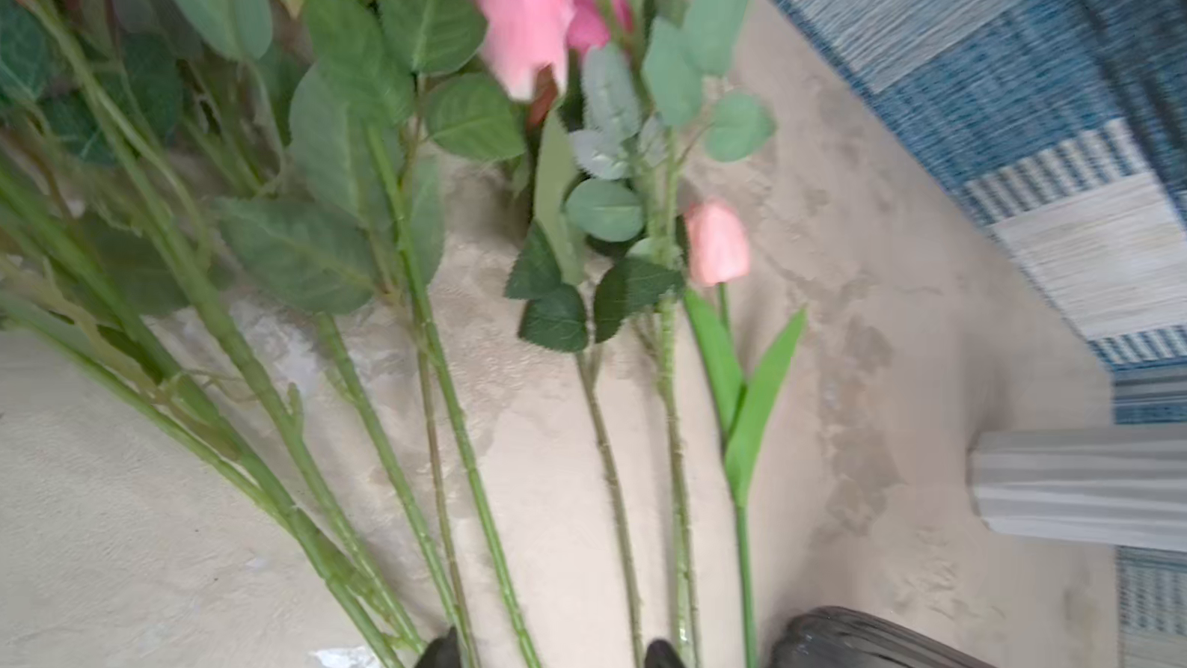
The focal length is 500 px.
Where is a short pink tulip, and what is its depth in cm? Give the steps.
Pixel: (716, 242)
Edges: (689, 244), (748, 240)
Size in the image = √((748 - 689)² + (244 - 240)²) = 59 px
Actual size ≈ 3.0 cm
Distance from the camera = focal length · actual size / size in the image = 500 · 3.0 / 59 = 25.4 cm
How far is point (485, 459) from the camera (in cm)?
21.8
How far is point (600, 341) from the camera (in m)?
0.230
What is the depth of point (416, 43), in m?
0.182
